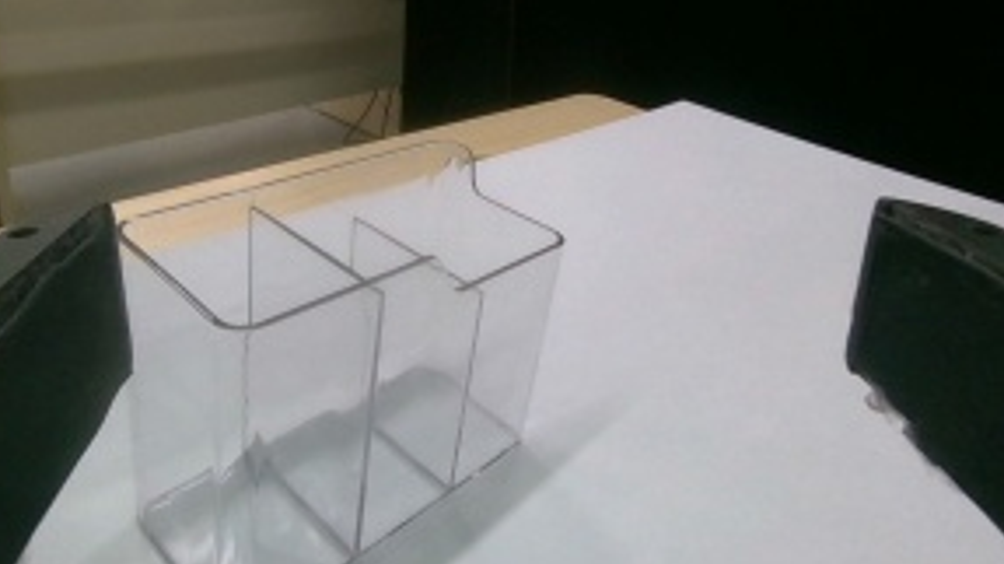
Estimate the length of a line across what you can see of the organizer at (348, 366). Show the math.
Actual size: about 12.1 cm
Opposite edges: (332, 158), (363, 550)
Size in pixels = sqrt((363 - 332)^2 + (550 - 158)^2) = 393 px
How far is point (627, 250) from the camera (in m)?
0.43
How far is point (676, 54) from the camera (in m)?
1.47
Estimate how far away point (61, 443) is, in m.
0.07
